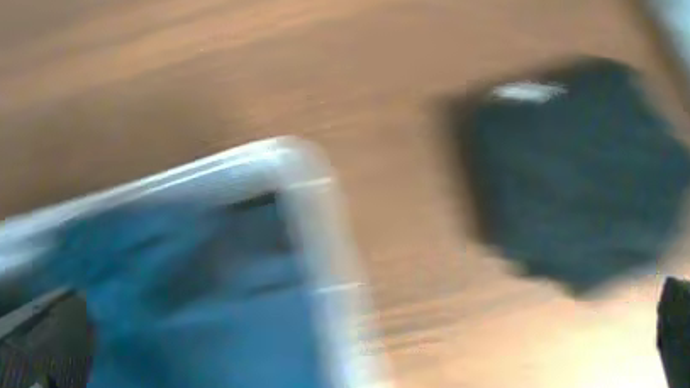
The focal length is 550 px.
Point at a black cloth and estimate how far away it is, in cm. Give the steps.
Position in the image: (582, 170)
Edges: (550, 71), (614, 275)
Apparent size = √((614 − 550)² + (275 − 71)²) = 214 px
Physical size ≈ 15.4 cm
Depth = focal length × physical size ÷ apparent size = 550 × 15.4 ÷ 214 = 39.6 cm
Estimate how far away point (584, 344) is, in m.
0.389
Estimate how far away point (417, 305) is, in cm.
40.3
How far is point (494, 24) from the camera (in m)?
0.462
